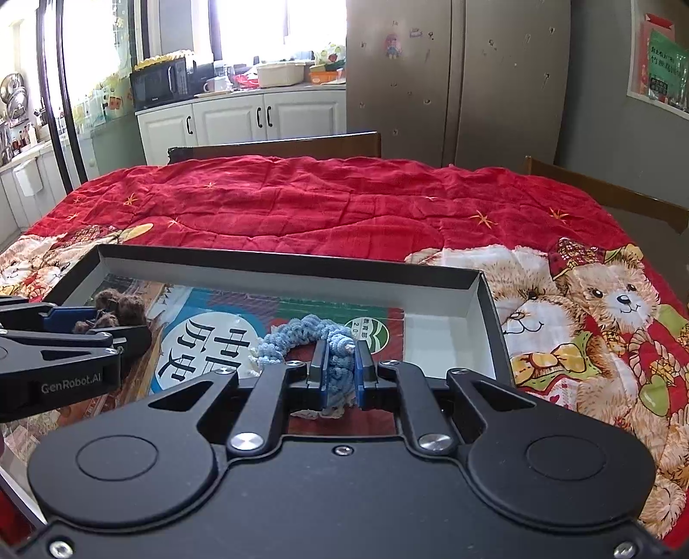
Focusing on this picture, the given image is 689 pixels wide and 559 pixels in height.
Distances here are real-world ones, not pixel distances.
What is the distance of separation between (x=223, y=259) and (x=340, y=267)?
8.3 cm

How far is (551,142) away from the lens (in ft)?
3.46

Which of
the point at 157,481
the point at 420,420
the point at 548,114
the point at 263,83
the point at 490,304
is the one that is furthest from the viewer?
the point at 263,83

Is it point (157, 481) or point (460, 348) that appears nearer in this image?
point (157, 481)

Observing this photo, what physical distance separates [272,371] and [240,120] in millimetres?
1749

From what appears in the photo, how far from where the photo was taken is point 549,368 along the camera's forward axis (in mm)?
164

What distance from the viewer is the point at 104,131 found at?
1.46 meters

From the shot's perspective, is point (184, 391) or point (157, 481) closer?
point (157, 481)

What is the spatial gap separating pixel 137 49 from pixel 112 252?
226.0cm

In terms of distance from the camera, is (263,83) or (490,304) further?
(263,83)

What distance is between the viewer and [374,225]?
1.012 feet

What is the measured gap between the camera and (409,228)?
30.3 cm

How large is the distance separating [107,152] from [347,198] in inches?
79.18

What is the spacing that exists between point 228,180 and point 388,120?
929 mm

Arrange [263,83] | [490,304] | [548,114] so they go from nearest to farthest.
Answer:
[490,304] → [548,114] → [263,83]

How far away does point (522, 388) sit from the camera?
0.527 feet

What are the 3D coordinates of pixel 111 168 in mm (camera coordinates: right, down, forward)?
(-1479, -658, 1591)

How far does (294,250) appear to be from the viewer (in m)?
0.28

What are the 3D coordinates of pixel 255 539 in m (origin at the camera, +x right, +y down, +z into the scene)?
(-0.012, 0.038, 0.032)

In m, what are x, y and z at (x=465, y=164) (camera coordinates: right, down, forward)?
(0.499, -0.430, 1.180)

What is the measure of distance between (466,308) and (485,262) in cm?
7.3

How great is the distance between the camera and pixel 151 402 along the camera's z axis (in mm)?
62

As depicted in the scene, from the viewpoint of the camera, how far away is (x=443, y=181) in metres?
0.40
